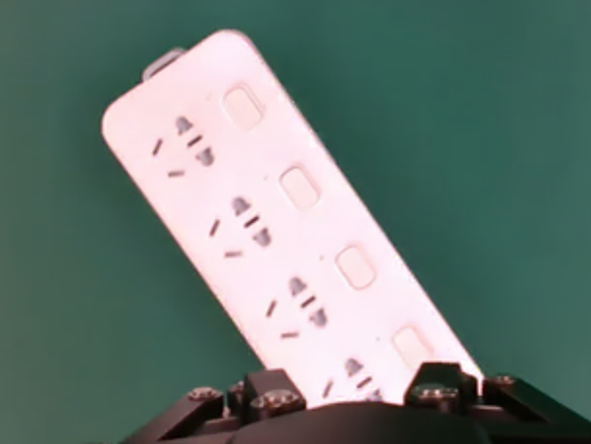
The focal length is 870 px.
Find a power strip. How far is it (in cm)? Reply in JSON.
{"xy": [212, 140], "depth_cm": 37.3}
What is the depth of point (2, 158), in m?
0.394
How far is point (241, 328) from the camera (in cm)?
37.5
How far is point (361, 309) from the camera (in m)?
0.377
